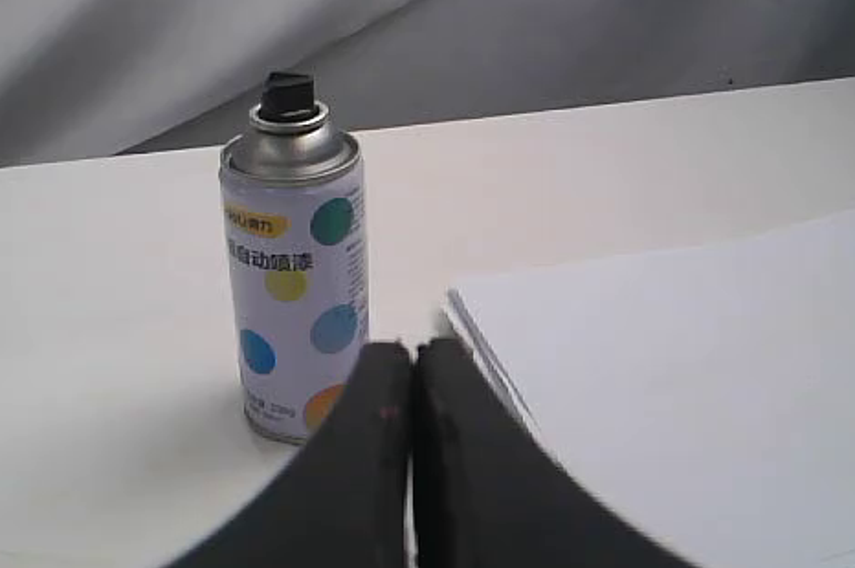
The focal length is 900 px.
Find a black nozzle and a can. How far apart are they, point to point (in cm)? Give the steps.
Black nozzle: at (288, 96), depth ≈ 35.2 cm
Can: at (292, 173), depth ≈ 34.7 cm
Difference in the image plane ≈ 3.0 cm
Depth difference = 35.2 - 34.7 = 0.5 cm
Straight-line distance = √(difference in the image plane² + depth difference²) = √(3.0² + 0.5²) = 3.0 cm
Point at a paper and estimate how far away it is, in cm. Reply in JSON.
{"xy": [773, 398], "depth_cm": 42.0}
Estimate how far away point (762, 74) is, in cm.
114.2
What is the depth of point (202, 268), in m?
0.54
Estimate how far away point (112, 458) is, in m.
0.40
